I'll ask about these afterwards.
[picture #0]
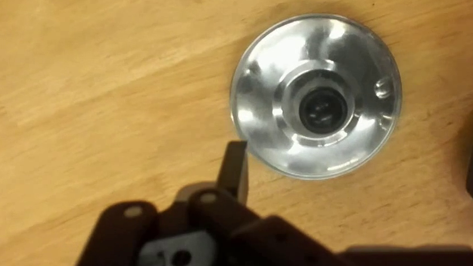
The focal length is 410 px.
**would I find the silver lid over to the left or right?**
Right.

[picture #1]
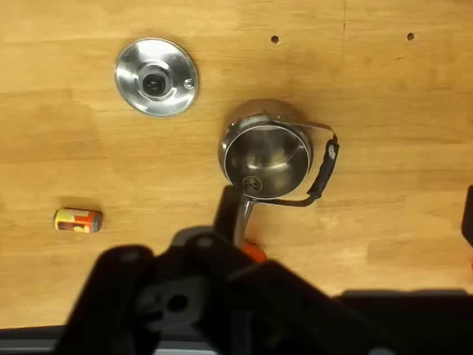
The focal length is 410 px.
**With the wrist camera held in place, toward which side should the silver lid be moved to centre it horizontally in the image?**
Right.

